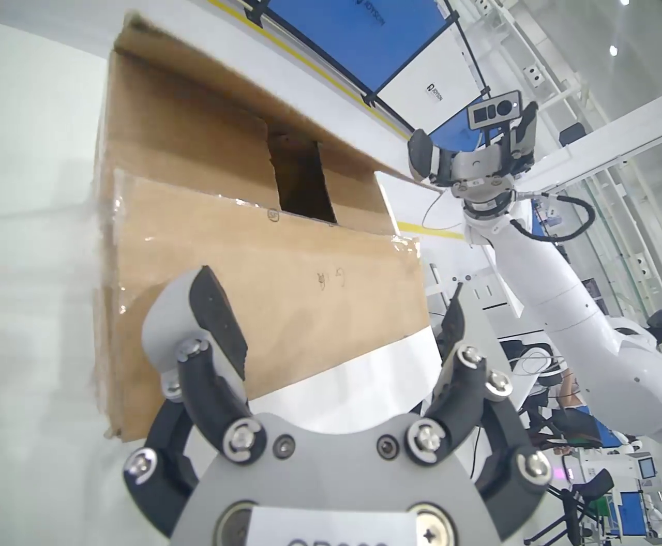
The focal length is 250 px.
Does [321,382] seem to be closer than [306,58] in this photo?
Yes

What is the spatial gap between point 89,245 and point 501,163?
1.462ft

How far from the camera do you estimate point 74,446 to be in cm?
17.6

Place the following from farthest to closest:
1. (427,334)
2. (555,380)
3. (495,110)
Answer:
(555,380), (427,334), (495,110)

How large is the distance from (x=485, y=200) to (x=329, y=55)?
264.6 centimetres

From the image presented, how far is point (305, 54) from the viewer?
2104mm

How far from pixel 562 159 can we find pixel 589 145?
56.2cm

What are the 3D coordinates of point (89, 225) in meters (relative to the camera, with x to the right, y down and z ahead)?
(-0.249, -0.048, 0.234)

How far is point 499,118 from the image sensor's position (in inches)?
12.32

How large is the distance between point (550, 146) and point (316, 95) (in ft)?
21.855

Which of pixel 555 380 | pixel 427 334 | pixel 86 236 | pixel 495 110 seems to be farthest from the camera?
pixel 555 380

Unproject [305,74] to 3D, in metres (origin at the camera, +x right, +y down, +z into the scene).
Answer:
(-0.265, -1.653, 1.991)

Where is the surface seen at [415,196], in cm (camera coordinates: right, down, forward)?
(91.5, -90.2, 290.3)

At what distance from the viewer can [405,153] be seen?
123.89 inches

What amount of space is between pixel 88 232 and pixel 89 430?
7.12 inches

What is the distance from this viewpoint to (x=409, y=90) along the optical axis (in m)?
2.776

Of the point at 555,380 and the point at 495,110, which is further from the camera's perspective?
the point at 555,380

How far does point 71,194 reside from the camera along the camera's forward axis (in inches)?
9.05

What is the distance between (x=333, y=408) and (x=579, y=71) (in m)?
8.579

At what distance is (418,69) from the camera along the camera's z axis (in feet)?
8.322

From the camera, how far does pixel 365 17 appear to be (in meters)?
1.933

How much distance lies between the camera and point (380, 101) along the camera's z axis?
2804mm

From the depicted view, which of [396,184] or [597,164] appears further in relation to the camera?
[597,164]
